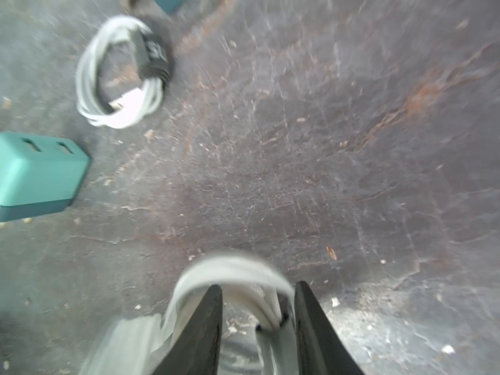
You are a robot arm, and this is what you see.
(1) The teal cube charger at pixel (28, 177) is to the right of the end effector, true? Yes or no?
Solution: no
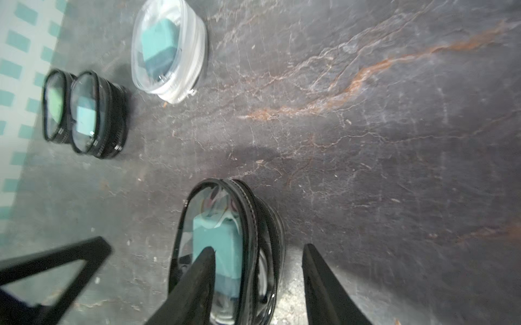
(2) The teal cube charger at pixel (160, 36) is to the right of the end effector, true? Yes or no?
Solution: no
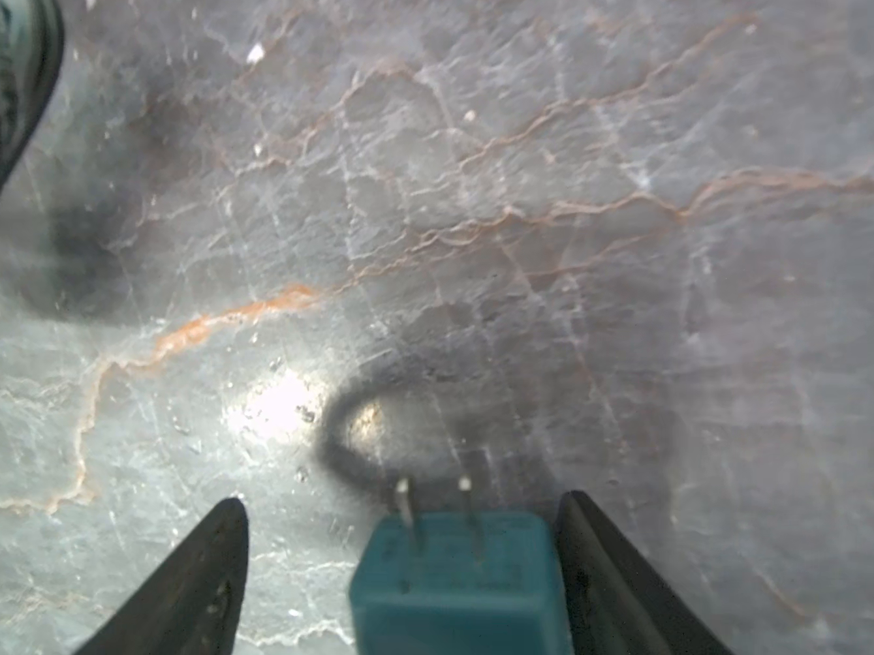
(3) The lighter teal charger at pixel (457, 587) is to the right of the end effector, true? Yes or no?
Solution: yes
